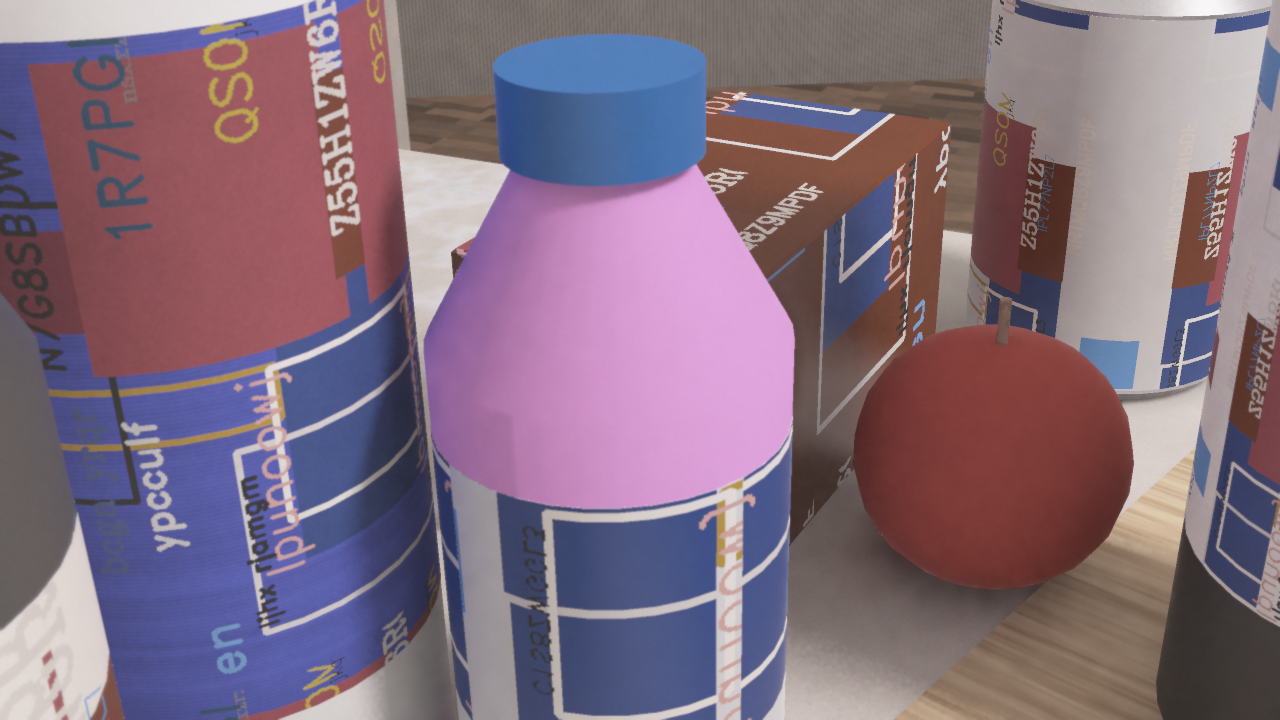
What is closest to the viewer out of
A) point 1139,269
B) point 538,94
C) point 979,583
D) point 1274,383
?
point 538,94

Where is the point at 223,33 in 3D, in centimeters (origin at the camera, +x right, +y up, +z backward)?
(-5.3, 4.2, -19.0)

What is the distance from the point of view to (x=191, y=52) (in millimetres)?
189

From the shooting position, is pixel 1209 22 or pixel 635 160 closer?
pixel 635 160

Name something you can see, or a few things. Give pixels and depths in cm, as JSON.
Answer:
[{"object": "bottle", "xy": [611, 410], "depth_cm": 20.4}]

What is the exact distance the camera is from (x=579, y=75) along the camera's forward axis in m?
0.204

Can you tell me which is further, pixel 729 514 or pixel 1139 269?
pixel 1139 269

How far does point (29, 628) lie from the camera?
0.473 feet

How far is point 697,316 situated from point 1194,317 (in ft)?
0.758

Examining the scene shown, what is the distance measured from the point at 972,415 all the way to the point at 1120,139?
108 mm

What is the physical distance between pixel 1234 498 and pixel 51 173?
7.65 inches

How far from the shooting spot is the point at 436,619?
26.4cm

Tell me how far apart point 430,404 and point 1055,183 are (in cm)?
21.6

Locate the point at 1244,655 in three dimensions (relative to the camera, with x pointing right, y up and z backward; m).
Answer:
(0.105, -0.052, -0.260)

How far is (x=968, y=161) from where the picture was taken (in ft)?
10.645

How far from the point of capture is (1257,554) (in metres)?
0.252

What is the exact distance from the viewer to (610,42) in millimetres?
219

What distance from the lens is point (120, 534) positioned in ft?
0.707
